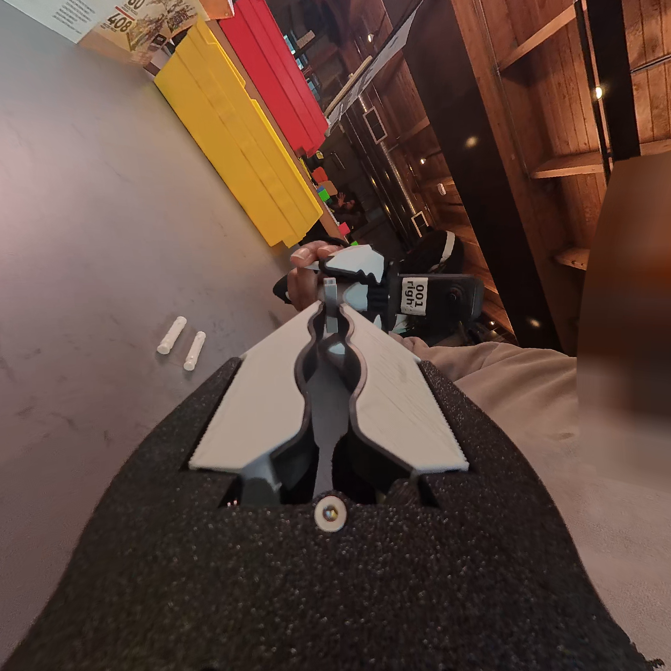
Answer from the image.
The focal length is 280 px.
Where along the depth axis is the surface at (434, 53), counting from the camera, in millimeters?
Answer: It's 3114 millimeters away.
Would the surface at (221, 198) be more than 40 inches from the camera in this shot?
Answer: no
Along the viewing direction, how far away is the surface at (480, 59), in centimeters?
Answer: I'd say 310 centimeters.
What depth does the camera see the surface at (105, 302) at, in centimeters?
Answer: 14 centimeters.
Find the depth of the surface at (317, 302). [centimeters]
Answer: Its depth is about 13 centimeters.
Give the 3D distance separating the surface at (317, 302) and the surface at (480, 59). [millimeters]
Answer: Roughly 4525 millimeters in a straight line.
